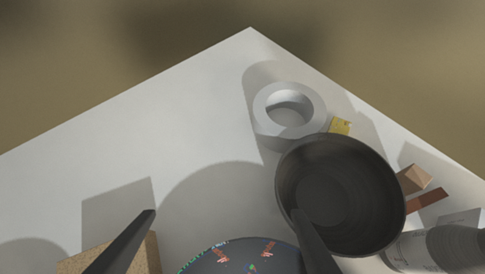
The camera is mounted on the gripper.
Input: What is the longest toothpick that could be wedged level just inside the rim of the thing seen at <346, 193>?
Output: About 0.144 meters
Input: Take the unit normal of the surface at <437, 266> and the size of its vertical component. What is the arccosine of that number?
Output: About 90 deg
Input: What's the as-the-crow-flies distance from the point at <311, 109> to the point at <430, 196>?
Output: About 0.202 meters
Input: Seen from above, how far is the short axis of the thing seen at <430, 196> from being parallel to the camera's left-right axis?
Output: About 71 deg
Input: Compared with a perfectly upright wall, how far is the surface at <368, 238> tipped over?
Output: About 30 deg
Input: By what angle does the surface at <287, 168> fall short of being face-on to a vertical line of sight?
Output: About 54 deg
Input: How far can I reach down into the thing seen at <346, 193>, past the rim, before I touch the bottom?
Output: About 0.060 meters
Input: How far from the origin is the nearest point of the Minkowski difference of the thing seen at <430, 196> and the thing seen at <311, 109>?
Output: About 0.138 meters
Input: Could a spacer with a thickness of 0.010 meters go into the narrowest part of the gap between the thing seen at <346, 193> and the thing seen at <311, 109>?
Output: Nope
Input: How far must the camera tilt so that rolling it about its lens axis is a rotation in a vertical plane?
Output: About 59 deg
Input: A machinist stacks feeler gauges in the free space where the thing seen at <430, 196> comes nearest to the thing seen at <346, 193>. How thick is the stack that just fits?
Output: About 0.032 meters
